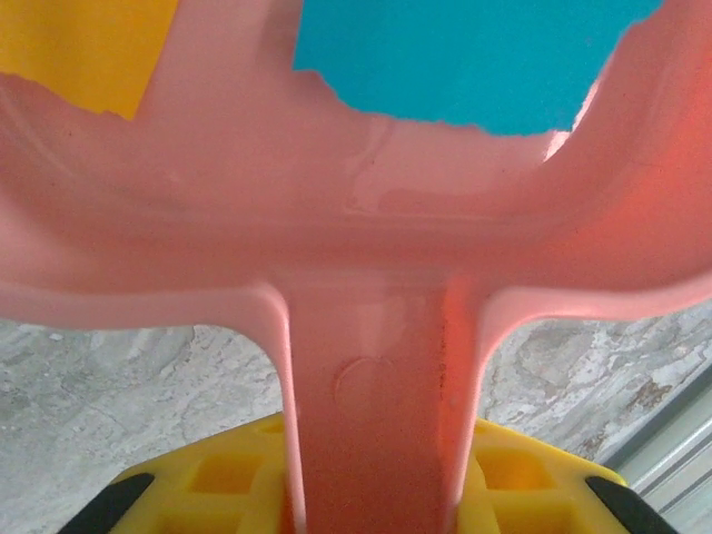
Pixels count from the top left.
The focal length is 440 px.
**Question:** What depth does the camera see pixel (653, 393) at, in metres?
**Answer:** 0.183 metres

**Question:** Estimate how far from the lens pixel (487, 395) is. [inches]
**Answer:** 6.5 inches

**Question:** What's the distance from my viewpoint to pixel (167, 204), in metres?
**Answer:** 0.091 metres

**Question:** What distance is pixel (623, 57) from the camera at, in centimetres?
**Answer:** 9.7 centimetres

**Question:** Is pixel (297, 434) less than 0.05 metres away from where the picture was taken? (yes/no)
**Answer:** no

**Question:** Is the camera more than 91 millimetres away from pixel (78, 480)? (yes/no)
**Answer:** yes

